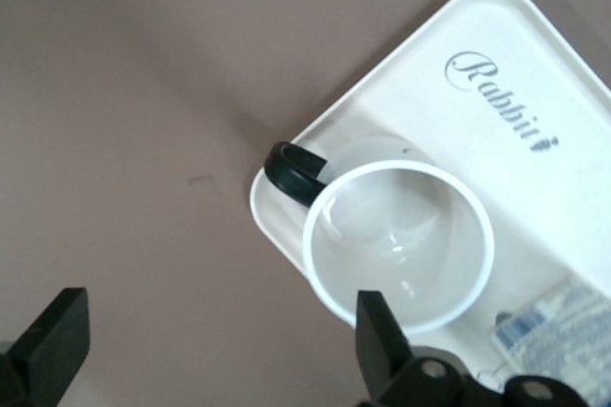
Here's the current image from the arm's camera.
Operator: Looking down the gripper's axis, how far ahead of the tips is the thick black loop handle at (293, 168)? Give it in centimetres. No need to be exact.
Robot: 10 cm.
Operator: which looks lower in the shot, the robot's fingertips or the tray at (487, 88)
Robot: The robot's fingertips.
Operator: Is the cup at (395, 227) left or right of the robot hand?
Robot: Right.
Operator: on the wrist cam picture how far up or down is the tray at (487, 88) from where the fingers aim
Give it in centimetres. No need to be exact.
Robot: Up: 8 cm.
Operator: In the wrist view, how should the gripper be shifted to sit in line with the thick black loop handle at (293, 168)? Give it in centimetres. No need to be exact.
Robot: Right: 3 cm and up: 4 cm.
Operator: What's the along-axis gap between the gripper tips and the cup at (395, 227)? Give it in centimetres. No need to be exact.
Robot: 16 cm.
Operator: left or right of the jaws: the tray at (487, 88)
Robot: Right.
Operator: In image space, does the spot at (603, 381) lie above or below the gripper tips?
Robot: Below.
